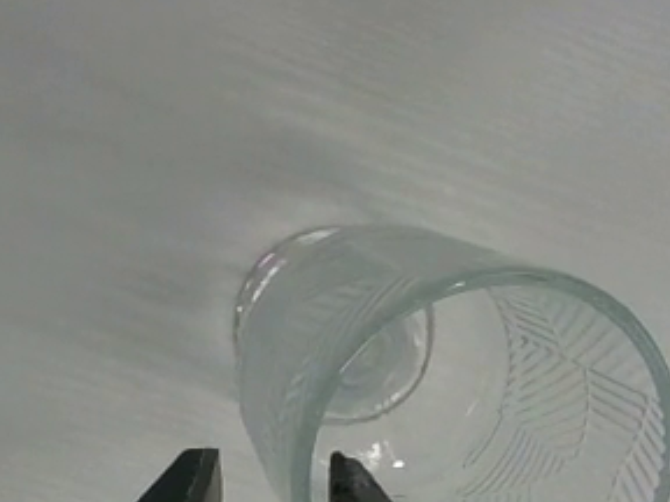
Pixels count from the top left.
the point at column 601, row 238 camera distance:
27.2 cm
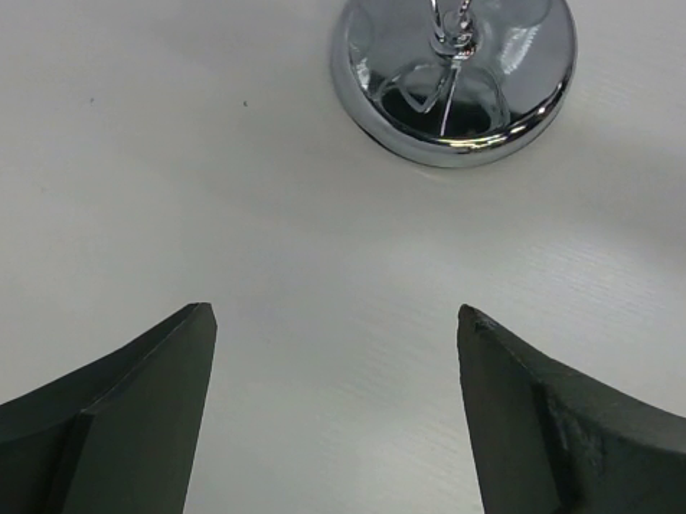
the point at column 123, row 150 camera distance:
35.0 cm
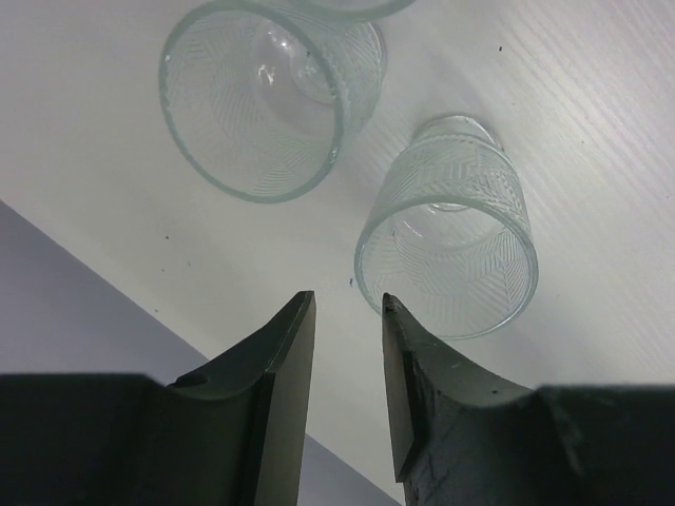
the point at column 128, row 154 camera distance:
30.4 cm
